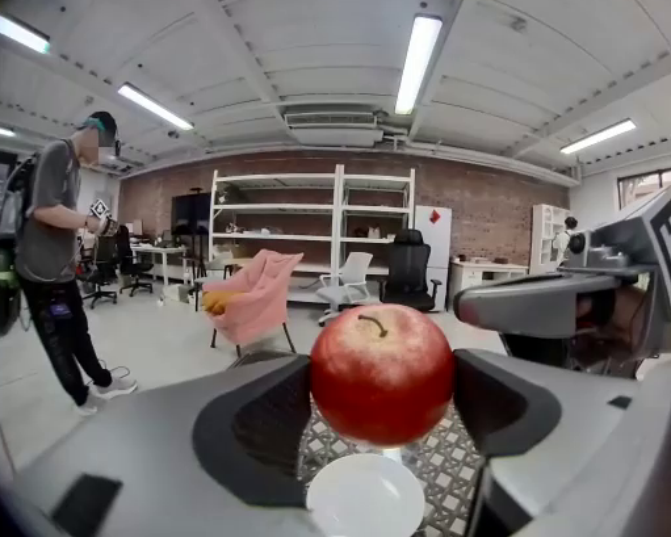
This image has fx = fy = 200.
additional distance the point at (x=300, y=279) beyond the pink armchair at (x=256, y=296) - 1.78 metres.
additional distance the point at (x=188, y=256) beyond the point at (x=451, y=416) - 2.82 metres.
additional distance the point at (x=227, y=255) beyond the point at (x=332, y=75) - 0.97 metres.
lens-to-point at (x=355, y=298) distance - 2.01 metres.
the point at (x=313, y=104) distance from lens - 2.01 metres.
